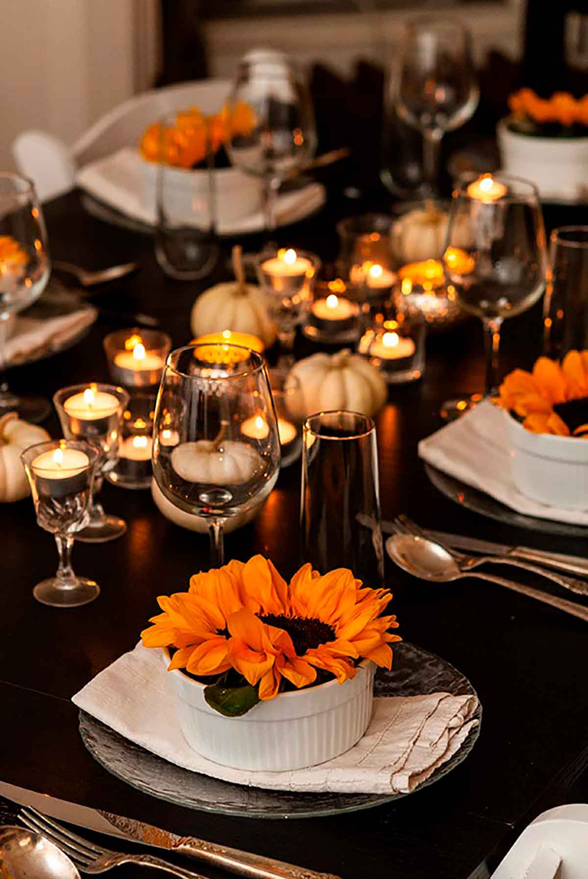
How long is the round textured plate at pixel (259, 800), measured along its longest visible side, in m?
around 0.21m
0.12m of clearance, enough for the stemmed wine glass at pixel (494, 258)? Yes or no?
yes
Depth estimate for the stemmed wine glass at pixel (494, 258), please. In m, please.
around 1.78m
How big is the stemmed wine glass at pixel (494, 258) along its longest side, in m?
around 0.20m
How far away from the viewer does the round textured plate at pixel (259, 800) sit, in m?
around 1.23m
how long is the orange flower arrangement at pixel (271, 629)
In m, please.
around 0.15m
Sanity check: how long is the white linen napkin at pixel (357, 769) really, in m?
around 0.23m
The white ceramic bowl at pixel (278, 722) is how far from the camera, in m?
around 1.23m
